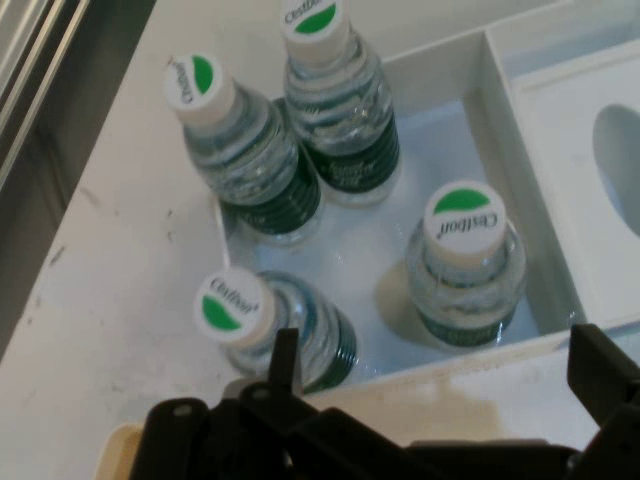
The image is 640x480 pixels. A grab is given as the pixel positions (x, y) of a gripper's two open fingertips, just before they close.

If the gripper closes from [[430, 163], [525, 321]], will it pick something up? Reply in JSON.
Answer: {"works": true}

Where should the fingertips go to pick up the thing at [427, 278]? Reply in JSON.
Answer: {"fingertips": [[391, 258], [540, 255]]}

